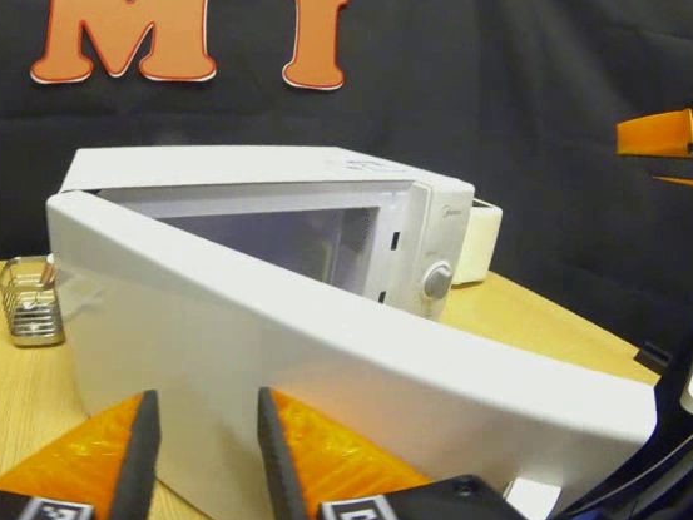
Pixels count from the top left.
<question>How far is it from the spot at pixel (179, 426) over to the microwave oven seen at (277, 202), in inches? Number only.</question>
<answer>8.6</answer>
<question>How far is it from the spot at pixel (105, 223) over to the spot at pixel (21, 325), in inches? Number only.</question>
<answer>14.4</answer>
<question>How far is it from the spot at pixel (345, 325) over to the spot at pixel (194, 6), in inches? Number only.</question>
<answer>31.5</answer>
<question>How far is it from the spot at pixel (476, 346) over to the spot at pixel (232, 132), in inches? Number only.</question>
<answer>30.4</answer>
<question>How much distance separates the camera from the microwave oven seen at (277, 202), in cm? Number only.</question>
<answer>33.4</answer>
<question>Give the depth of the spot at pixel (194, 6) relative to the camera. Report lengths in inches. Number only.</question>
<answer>23.9</answer>
